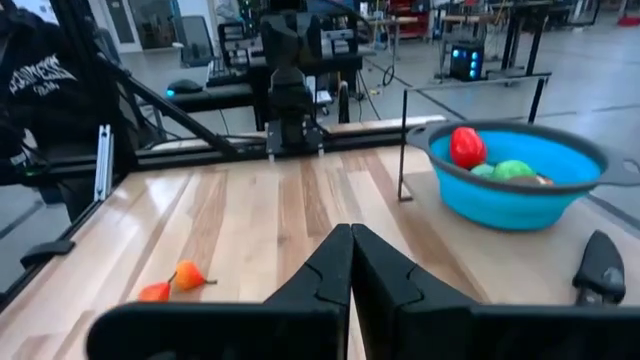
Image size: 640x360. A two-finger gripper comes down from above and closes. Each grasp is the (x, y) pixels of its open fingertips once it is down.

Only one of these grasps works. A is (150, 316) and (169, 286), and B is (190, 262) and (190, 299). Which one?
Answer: B

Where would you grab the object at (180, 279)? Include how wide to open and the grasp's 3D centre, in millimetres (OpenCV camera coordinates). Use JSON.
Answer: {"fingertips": [[167, 290], [210, 272]], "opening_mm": 52, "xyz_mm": [-160, 121, 393]}

